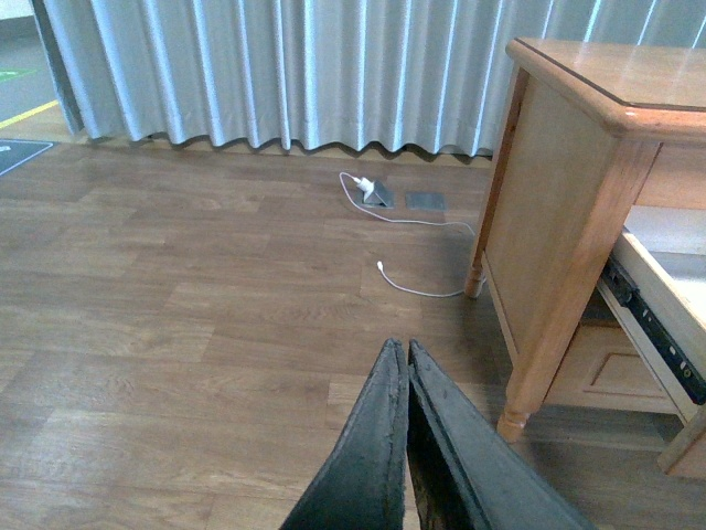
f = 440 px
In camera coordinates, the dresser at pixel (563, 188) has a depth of 506 millimeters.
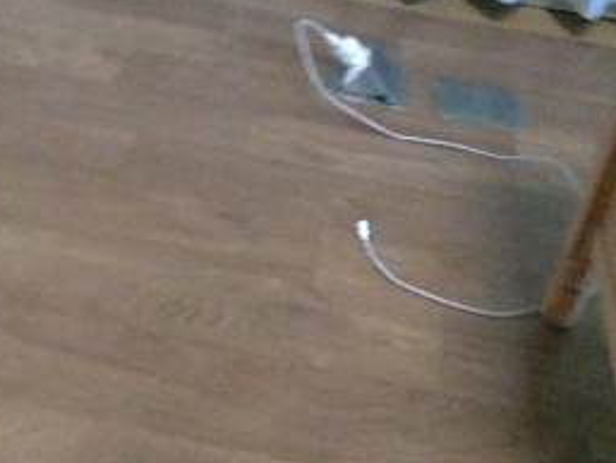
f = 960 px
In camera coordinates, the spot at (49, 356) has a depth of 865 millimeters.
